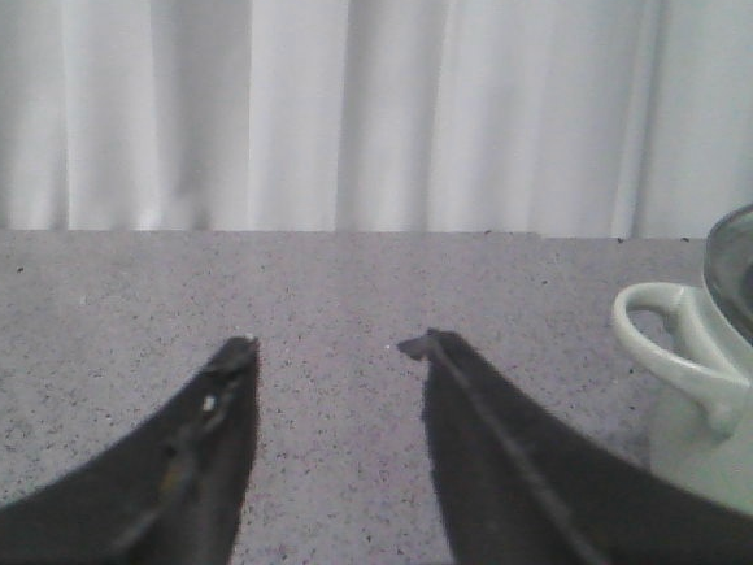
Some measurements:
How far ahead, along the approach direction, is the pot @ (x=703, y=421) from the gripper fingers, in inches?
For the fingertips to be even with the pot @ (x=703, y=421), the arm must advance 4.6 inches.
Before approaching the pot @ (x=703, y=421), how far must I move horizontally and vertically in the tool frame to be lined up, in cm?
To line the gripper up with the pot @ (x=703, y=421) in its own frame, it should move 14.8 centimetres to the right and 9.2 centimetres down.
